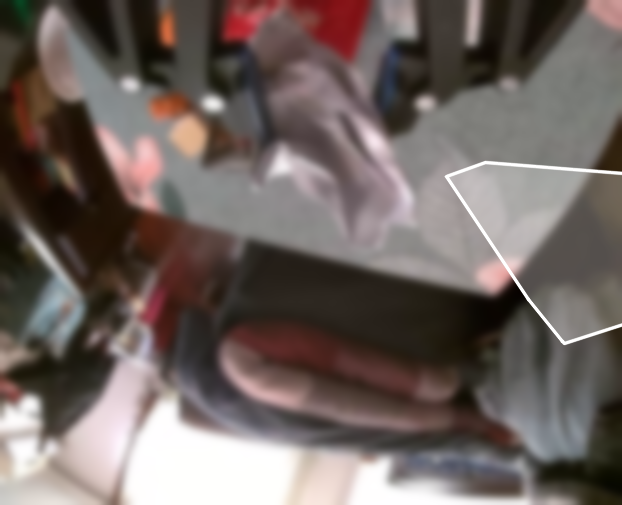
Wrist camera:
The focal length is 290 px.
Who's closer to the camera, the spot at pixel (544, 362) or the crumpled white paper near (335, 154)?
The crumpled white paper near (335, 154).
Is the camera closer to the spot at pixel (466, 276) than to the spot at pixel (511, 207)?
No.
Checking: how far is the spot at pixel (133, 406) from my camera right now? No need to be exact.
216 cm.
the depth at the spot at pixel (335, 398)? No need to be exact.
49 cm.
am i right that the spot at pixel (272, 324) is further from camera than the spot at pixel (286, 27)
Yes.
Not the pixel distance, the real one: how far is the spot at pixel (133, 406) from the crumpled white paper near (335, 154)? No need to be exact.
318 cm.
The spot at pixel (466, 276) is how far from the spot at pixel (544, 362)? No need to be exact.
29 cm.
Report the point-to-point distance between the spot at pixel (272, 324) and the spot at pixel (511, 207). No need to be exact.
42 cm.
